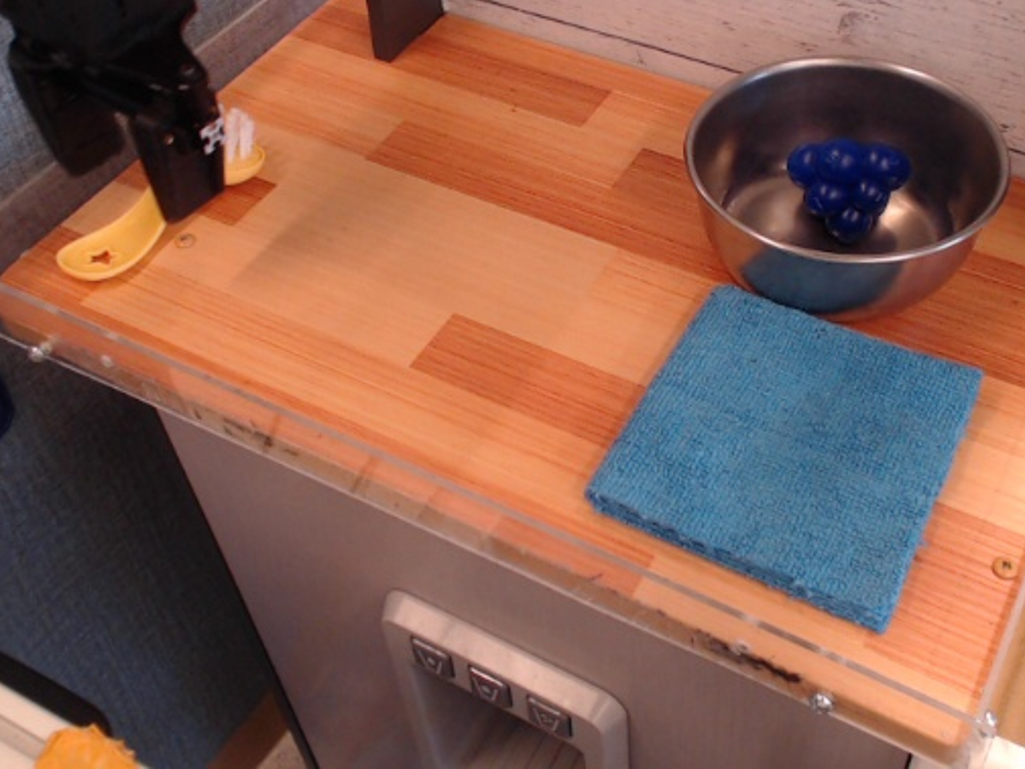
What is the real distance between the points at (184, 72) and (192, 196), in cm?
5.9
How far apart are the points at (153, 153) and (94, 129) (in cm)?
6.7
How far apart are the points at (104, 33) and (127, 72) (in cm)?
1.5
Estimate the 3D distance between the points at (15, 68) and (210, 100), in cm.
7.8
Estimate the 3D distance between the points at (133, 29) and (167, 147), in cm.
4.3
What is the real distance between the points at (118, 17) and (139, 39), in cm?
1.1
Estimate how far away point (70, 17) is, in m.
0.411
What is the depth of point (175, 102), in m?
0.421
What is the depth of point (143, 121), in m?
0.421
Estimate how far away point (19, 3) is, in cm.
44.7
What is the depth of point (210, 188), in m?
0.462
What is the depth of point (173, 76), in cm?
41.2
